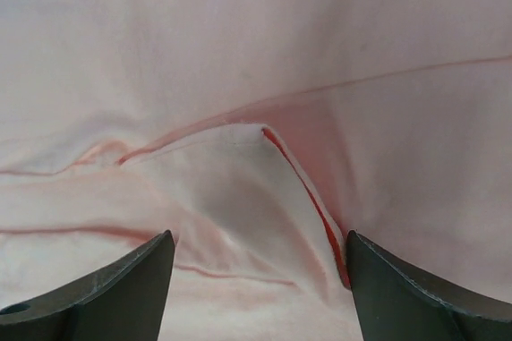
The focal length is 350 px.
How far are the gripper fingertips from the cloth at 260,119, in cm?
Answer: 5.4
